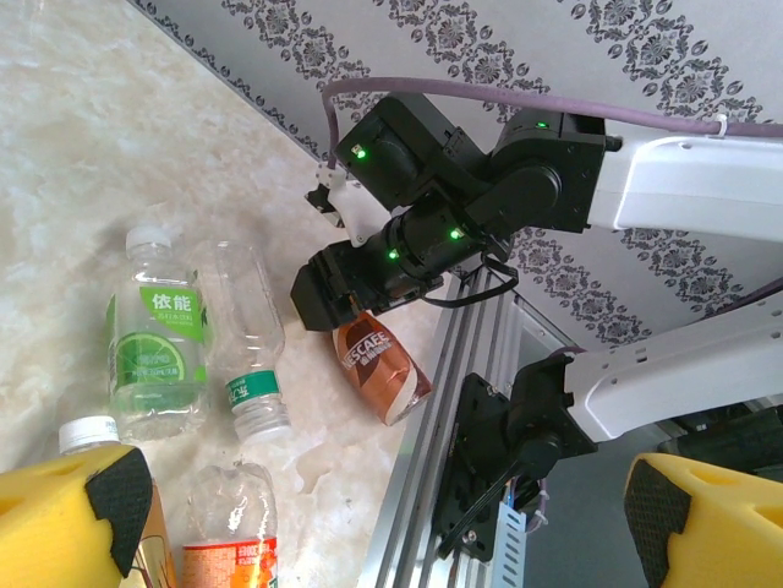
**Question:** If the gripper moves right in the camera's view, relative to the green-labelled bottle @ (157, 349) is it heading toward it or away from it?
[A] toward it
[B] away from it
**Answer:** [B]

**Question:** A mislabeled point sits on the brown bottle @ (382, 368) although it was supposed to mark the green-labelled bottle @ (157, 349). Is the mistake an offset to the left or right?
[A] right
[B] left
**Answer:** [A]

